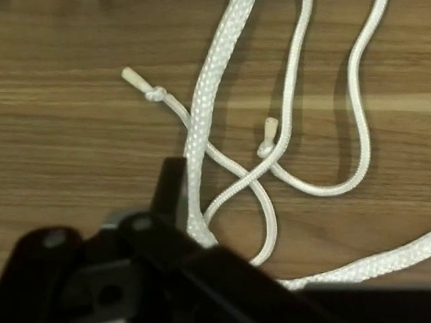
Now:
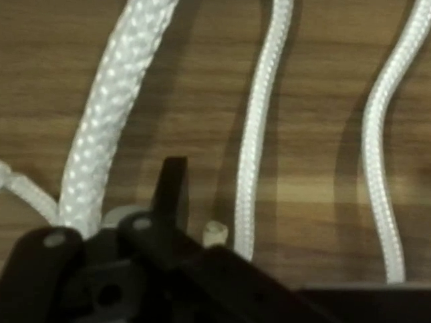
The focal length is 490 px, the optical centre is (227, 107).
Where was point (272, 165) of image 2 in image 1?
[300, 89]
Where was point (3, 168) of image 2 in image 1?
[163, 90]
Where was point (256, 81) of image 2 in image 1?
[292, 45]
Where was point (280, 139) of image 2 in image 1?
[305, 74]
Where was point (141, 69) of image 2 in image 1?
[235, 39]
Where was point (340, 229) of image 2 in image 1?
[337, 124]
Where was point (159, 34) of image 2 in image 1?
[244, 20]
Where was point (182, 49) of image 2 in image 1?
[254, 27]
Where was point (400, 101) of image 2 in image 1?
[367, 53]
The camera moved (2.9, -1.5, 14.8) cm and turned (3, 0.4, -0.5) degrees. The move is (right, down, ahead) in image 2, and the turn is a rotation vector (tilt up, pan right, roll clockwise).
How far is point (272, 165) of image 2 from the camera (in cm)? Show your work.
In image 1: (300, 89)
Lens distortion: small
With the camera's turn undone = (300, 89) rotated by (-3, -0.4, 0.5) degrees = (297, 115)
Disparity in y = 115 - 165 = -50 px
Pixels from centre = 115 - 107 = 8 px
Depth = (focal length · move down - pixels from centre · move ahead) / disparity = (490 · (-1.5) - 8 · 14.8) / (-50) = (-735 - 118.4) / (-50) = -853.4 / (-50) = 17.1 cm
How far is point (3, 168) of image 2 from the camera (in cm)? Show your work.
In image 1: (163, 90)
Lens distortion: small
With the camera's turn undone = (163, 90) rotated by (-3, -0.4, 0.5) degrees = (160, 115)
Disparity in x = 160 - 3 = 157 px
Pixels from centre = 160 - 227 = -67 px
Depth = (focal length · move right - pixels from centre · move ahead) / disparity = (490 · 2.9 - (-67) · 14.8) / 157 = (1421 - (-991.6)) / 157 = 2412.6 / 157 = 15.4 cm
